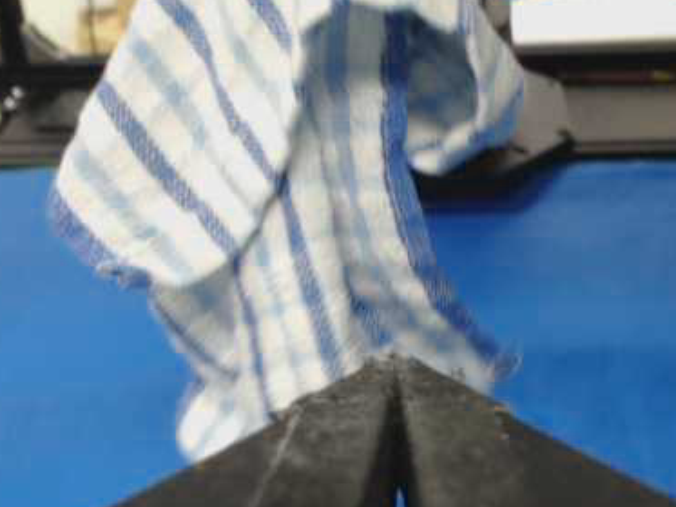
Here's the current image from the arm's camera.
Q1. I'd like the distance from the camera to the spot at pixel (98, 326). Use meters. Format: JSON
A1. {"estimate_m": 0.640}

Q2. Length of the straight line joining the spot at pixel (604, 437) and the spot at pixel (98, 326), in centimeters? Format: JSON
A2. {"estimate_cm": 27.6}

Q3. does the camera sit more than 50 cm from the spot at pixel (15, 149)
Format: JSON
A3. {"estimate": true}

